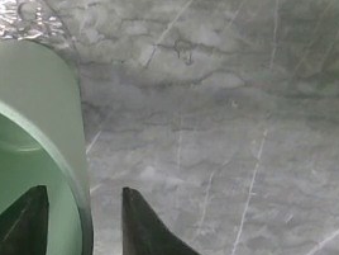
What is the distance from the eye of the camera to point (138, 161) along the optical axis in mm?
267

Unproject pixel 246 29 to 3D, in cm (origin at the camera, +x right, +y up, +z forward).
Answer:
(3.6, 4.7, 24.8)

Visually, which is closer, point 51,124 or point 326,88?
point 51,124

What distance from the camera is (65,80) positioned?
210mm

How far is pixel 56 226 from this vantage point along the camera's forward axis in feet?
0.58

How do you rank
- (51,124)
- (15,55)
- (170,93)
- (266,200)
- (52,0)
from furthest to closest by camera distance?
(266,200)
(170,93)
(52,0)
(15,55)
(51,124)

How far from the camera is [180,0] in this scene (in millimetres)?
240

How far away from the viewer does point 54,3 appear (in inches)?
9.22

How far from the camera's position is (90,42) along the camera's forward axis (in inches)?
9.55

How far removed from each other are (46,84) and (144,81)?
0.09 meters

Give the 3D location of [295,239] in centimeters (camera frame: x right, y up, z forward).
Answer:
(7.0, -6.3, 29.3)

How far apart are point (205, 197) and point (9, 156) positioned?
0.356 feet

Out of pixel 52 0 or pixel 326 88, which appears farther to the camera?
pixel 326 88

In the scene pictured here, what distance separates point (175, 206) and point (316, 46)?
11.0 cm

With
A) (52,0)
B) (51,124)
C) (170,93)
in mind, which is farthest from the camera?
(170,93)

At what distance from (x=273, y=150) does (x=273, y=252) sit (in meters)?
0.06

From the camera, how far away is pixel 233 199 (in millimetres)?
280

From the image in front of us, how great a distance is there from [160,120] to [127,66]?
3.3 cm

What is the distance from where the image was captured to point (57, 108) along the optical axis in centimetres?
15.0

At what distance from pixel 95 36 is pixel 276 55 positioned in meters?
0.09

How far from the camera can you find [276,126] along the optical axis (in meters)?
0.27

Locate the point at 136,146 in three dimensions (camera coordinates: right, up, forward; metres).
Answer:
(-0.018, -0.010, 0.264)

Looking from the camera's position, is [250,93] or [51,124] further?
[250,93]
